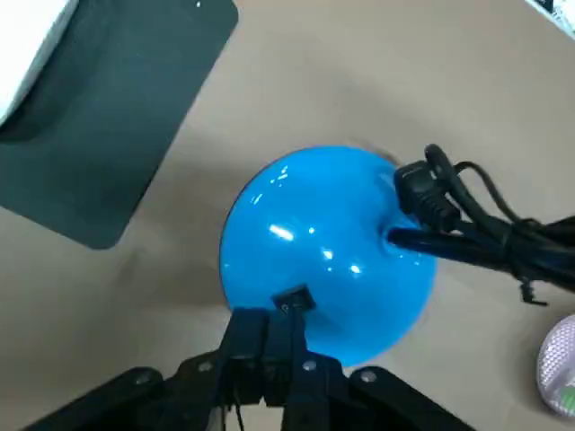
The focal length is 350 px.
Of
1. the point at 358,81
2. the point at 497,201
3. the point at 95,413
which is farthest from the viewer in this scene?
the point at 358,81

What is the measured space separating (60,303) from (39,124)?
0.320 feet

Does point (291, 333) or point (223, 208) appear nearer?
point (291, 333)

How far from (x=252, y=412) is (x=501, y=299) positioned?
7.50 inches

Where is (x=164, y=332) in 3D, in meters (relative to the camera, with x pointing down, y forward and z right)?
(0.067, 0.203, -0.074)

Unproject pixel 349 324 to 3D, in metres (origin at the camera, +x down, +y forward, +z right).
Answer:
(0.066, 0.218, 0.037)

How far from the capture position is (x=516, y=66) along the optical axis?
241mm

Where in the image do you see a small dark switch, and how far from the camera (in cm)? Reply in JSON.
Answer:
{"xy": [294, 299], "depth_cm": 18.1}

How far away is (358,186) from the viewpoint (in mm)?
209

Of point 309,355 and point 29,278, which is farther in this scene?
point 29,278

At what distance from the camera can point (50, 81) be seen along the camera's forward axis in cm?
18.3

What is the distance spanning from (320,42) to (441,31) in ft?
0.278

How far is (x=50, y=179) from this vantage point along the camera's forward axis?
0.186 meters

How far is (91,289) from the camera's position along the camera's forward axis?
0.194m

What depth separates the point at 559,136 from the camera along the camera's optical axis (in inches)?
9.87

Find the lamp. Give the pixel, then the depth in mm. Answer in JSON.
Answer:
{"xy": [323, 237], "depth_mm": 212}

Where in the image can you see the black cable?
[467,225]

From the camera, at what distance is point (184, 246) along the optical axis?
0.202 meters

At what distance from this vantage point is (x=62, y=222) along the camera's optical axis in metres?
0.188

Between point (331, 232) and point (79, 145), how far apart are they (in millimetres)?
150
